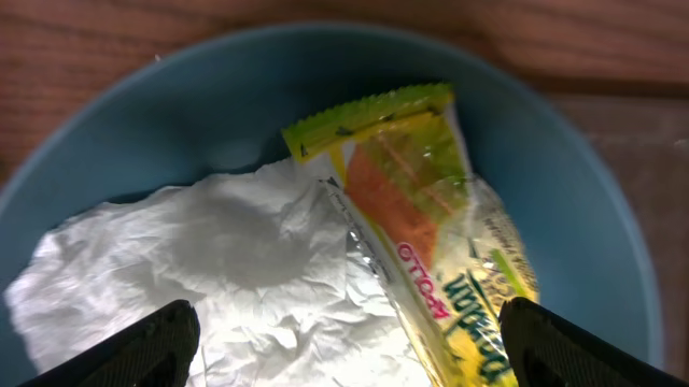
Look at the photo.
The z-distance from the camera to the spot at pixel (247, 146) is 124 millimetres.
Between the spot at pixel (473, 15) and the spot at pixel (331, 311), the one more in the foreground is the spot at pixel (331, 311).
The distance between the lens and the spot at pixel (594, 255) is 114 millimetres.
The depth of the spot at pixel (473, 29) is 147 millimetres.
The estimated depth of the spot at pixel (97, 309) from the camera is 107 millimetres.
From the lens, the spot at pixel (261, 69) is about 103 millimetres away.
